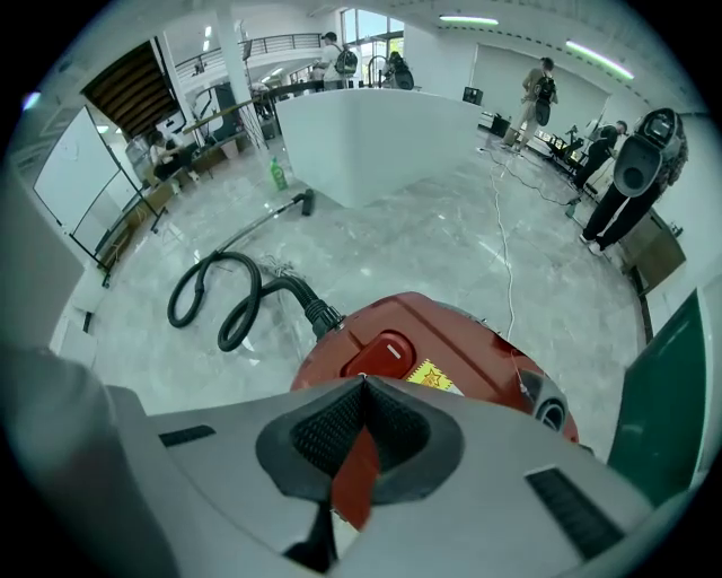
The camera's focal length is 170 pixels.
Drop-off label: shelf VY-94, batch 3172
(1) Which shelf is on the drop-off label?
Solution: The shelf is VY-94.
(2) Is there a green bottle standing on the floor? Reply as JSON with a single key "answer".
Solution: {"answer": "yes"}
(3) At what distance from the camera does the marble floor @ (x=452, y=244) appear (centimeters)? Reply in plain English.
Solution: Roughly 76.9 centimeters.
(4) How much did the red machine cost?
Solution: I can't tell its price from the photo.
(5) checking depth order, the point at (x=271, y=355) or the point at (x=489, y=154) nearer the camera? Reply in plain English.
Solution: The point at (x=271, y=355), I think.
(6) Determine the distance from the marble floor @ (x=452, y=244) to the point at (x=271, y=355). [centimeters] Reply in plain English.
Solution: About 92.3 centimeters apart.
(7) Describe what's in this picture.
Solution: A fisheye view of a bright room with a shiny grey floor, showing a red machine with a black hose up close, a large white counter, and several people in the background.
(8) Can you tell how far the black hose @ (x=256, y=290) is from the camera (centimeters)? Reply in plain English.
Solution: I'd say 55.3 centimeters.
